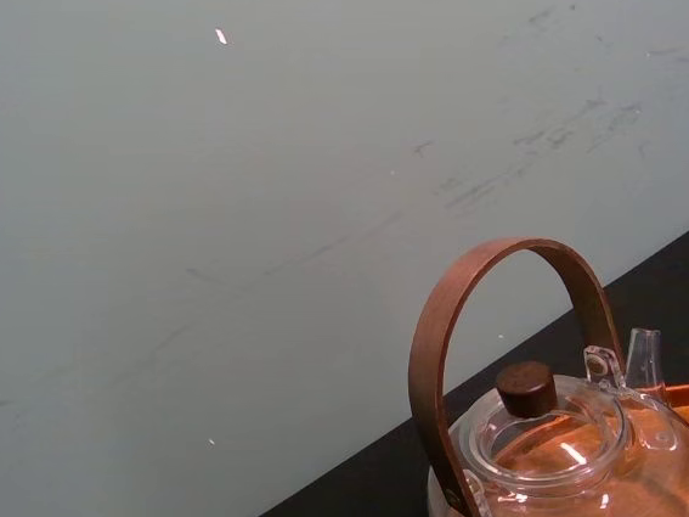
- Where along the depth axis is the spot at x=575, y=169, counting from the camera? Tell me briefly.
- It's about 0.470 meters away.
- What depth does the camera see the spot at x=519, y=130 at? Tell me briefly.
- The spot at x=519, y=130 sits about 0.445 meters away.
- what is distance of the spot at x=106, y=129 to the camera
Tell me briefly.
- 0.353 meters.
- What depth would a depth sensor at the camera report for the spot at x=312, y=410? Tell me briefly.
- 0.436 meters, roughly.
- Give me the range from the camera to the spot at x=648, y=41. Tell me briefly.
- About 0.467 meters from the camera.
